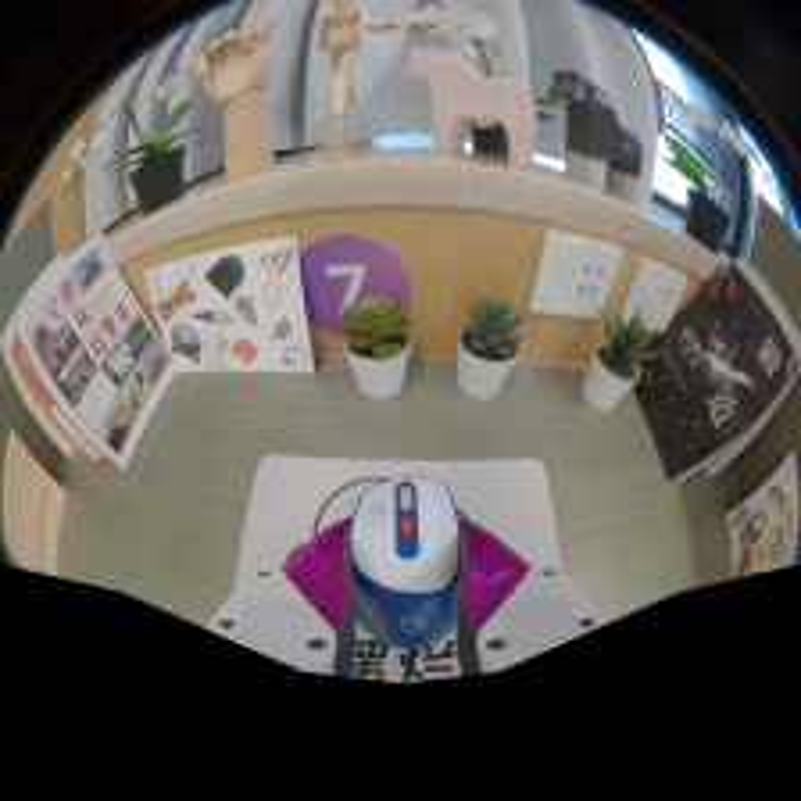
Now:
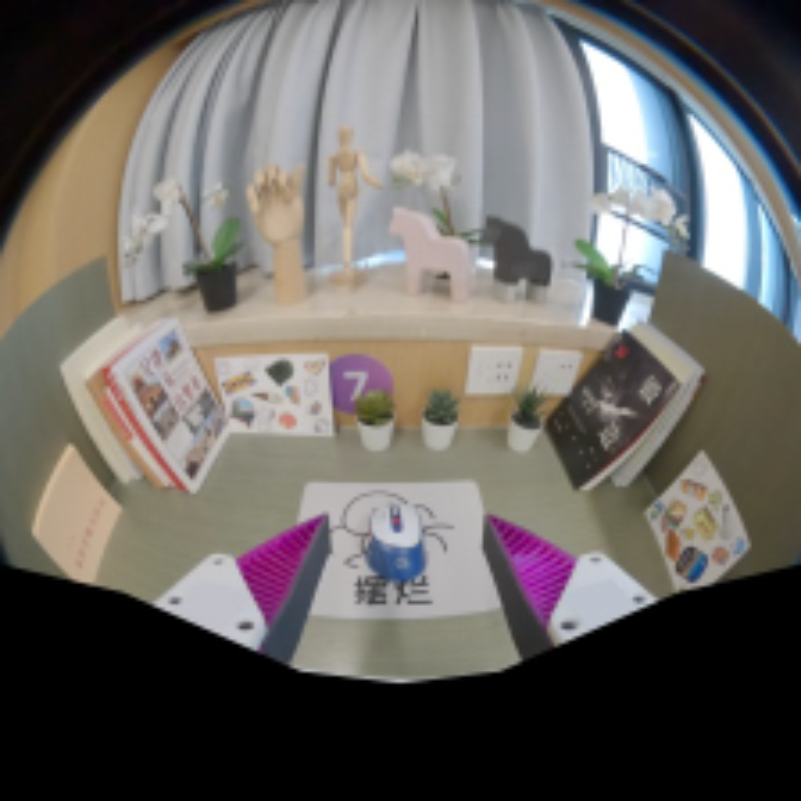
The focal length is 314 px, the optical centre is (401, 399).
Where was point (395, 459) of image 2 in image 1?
[411, 413]
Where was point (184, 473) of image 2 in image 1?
[106, 446]
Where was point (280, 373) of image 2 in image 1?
[227, 278]
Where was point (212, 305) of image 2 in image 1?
[148, 206]
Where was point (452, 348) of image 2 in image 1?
[514, 230]
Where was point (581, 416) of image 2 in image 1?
[681, 368]
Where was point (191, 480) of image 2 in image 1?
[117, 454]
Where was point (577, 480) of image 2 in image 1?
[672, 466]
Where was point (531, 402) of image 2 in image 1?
[631, 337]
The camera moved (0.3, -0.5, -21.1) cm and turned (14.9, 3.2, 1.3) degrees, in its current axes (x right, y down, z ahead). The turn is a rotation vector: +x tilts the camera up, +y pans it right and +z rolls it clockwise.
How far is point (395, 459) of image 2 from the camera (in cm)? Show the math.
Same point in image 1: (411, 413)
Lens distortion: small
Corrected for the turn = (411, 413) rotated by (-14.9, -3.2, -1.3) degrees = (395, 498)
Disparity in y = 498 - 459 = 39 px
Pixels from centre = 498 - 399 = 99 px
Depth = (focal length * move down - pixels from centre * move ahead) / disparity = (314 * (-0.5) - 99 * (-21.1)) / 39 = (-157 - (-2088.9)) / 39 = 1931.9 / 39 = 49.5 cm
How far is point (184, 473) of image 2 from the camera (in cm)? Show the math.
Same point in image 1: (106, 446)
Lens distortion: too large to triangulate
Depth: about 39.0 cm
